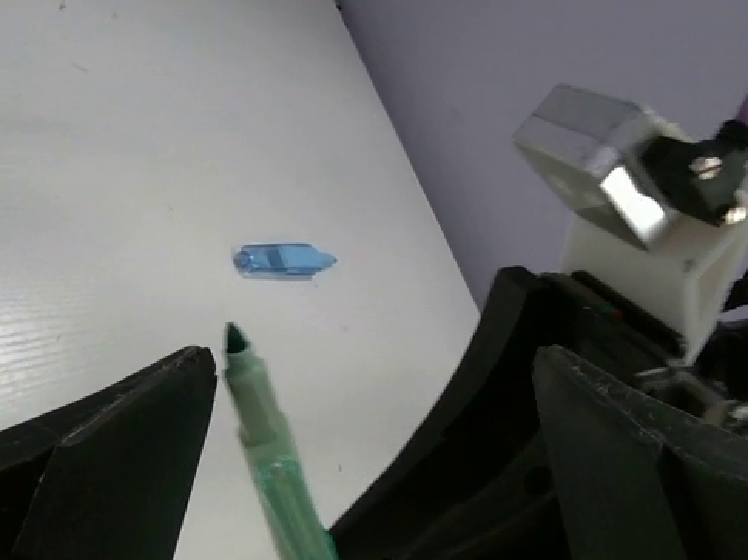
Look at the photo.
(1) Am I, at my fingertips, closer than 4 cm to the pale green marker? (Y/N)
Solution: N
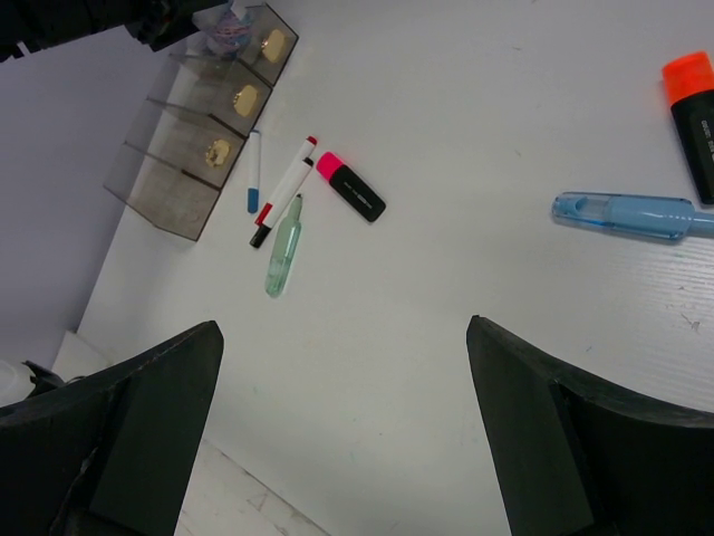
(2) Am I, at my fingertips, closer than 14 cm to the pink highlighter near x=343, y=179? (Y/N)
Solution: N
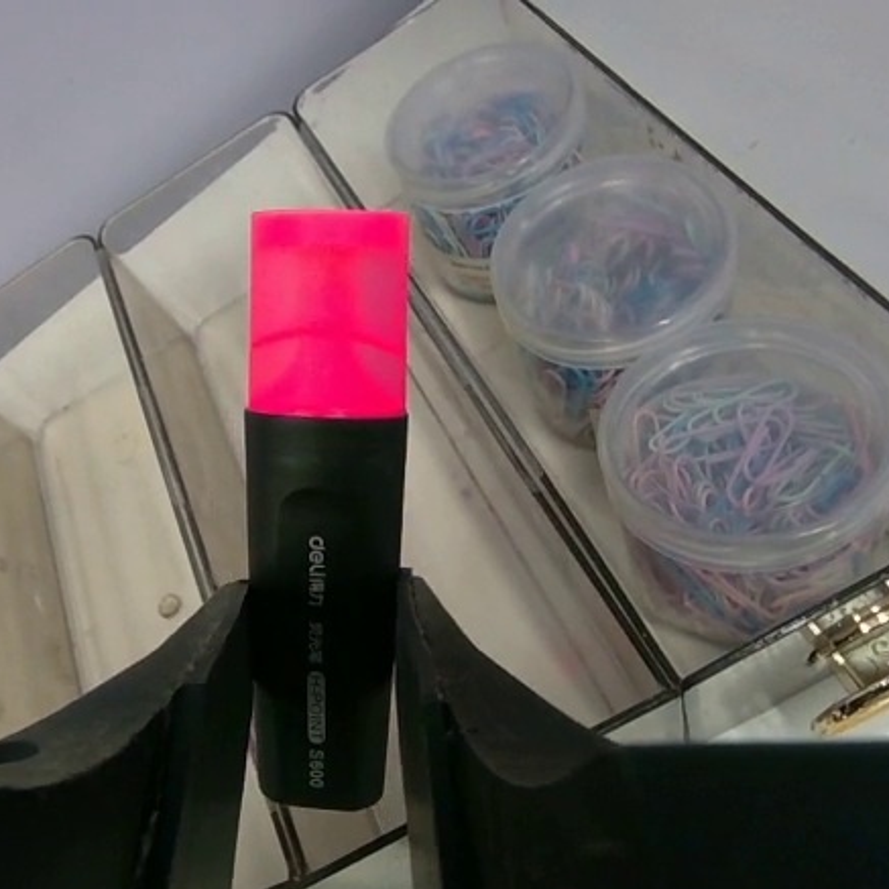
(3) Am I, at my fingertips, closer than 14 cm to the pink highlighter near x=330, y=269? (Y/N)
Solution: Y
